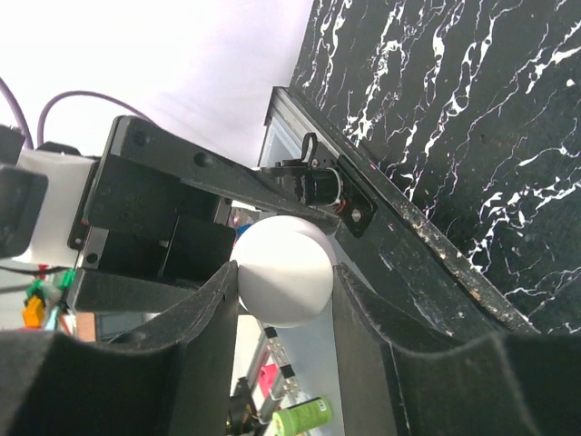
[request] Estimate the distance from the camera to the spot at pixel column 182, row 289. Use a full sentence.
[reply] The distance from the camera to the spot at pixel column 182, row 289 is 19.5 cm.
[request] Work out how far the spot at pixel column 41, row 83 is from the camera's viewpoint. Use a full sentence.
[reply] From where the picture was taken, the spot at pixel column 41, row 83 is about 60.4 cm away.
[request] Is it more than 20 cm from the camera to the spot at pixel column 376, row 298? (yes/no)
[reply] no
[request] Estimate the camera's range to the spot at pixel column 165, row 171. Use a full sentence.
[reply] Measured from the camera, the spot at pixel column 165, row 171 is 18.7 cm away.
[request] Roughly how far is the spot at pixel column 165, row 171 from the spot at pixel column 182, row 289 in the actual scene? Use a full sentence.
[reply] From the spot at pixel column 165, row 171 to the spot at pixel column 182, row 289 it is 6.4 cm.
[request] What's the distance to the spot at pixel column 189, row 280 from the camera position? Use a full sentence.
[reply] In this image, the depth of the spot at pixel column 189, row 280 is roughly 22.5 cm.
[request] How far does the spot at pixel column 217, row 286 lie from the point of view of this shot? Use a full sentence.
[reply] The depth at the spot at pixel column 217, row 286 is 11.1 cm.
